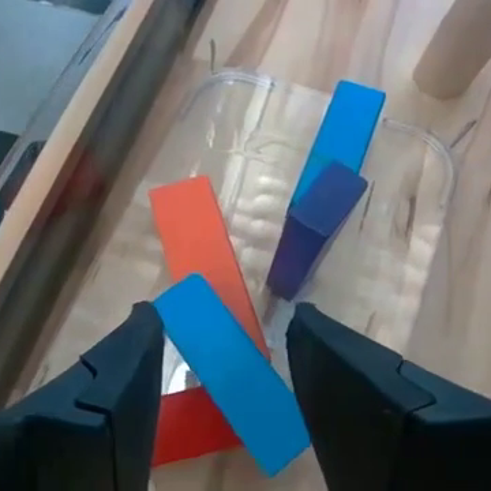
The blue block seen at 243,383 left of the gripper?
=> Nope
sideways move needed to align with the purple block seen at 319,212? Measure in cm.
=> Right 3.2 centimetres
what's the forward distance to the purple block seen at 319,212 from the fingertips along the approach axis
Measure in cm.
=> Roughly 3.5 centimetres
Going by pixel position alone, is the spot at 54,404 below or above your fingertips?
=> Below
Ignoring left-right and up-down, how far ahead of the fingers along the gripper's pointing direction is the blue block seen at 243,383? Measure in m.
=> Roughly 0.039 metres
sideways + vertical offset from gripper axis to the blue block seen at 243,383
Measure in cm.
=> Right 1.2 centimetres; down 4.6 centimetres
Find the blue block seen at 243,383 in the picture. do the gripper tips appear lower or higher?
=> Higher
